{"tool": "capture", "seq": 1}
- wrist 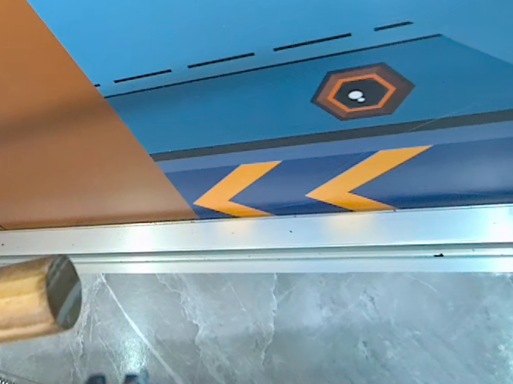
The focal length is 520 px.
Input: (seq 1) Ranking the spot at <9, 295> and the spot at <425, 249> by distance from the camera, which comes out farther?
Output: The spot at <425, 249>.
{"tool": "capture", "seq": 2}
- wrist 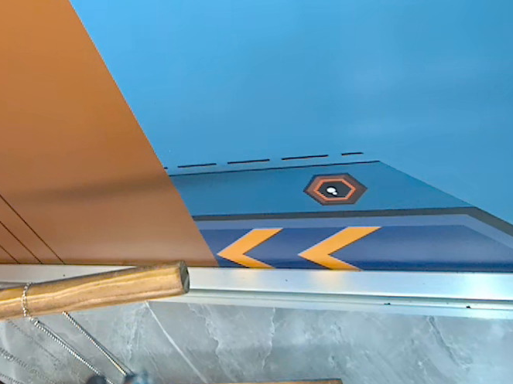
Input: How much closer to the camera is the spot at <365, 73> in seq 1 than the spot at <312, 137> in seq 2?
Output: 14.1 cm.
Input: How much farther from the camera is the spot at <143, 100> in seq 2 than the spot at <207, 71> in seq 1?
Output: 11.9 cm.
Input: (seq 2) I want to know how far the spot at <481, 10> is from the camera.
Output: About 32.2 cm.
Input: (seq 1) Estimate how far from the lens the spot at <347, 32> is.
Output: About 24.9 cm.
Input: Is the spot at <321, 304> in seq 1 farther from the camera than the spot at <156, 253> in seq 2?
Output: No.
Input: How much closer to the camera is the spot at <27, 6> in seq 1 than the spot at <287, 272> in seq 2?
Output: 35.6 cm.
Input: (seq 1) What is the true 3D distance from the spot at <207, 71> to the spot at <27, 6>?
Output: About 9.8 cm.
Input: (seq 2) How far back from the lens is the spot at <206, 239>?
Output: About 56.0 cm.
